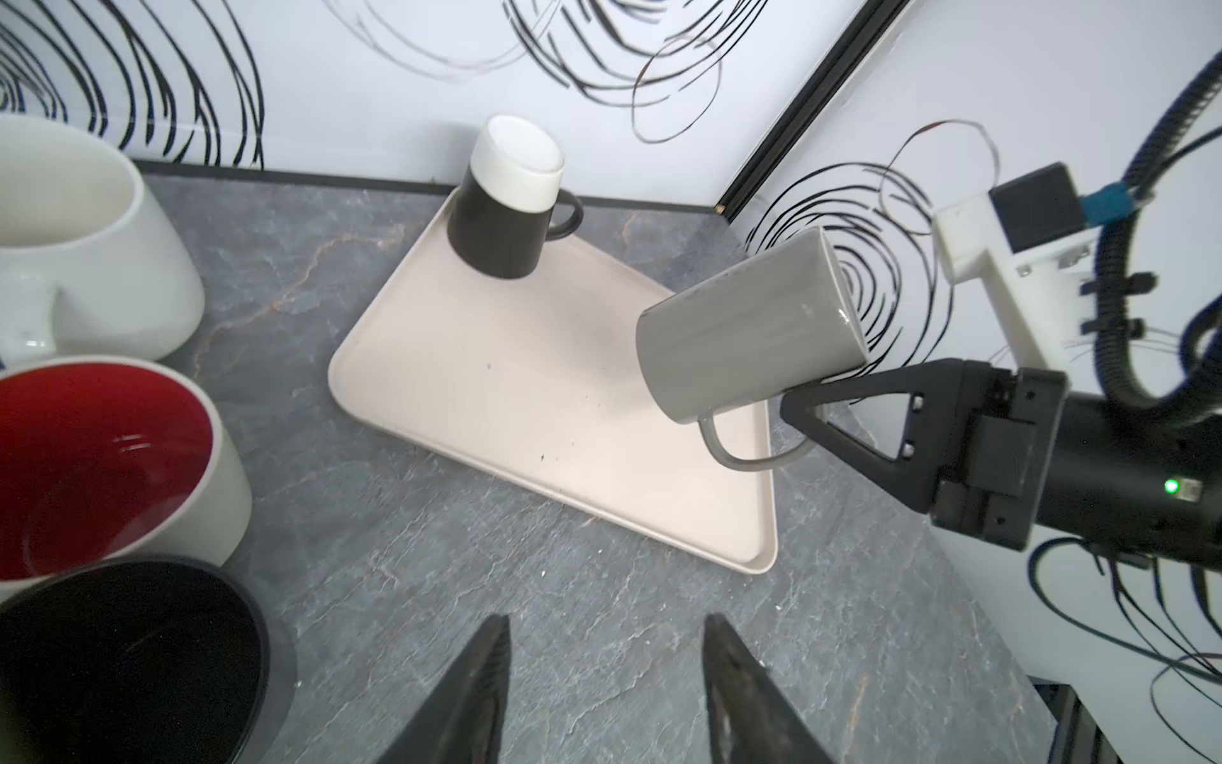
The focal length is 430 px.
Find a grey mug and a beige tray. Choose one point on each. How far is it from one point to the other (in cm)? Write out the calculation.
Grey mug: pixel (746, 332), depth ≈ 23.0 cm
Beige tray: pixel (495, 396), depth ≈ 33.8 cm
Offset across the image ≈ 16.7 cm
Depth offset = 33.8 - 23.0 = 10.8 cm
Total distance = √(offset across the image² + depth offset²) = √(16.7² + 10.8²) = 19.9 cm
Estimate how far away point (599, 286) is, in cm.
45.7
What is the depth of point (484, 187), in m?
0.341
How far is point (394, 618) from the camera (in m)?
0.245
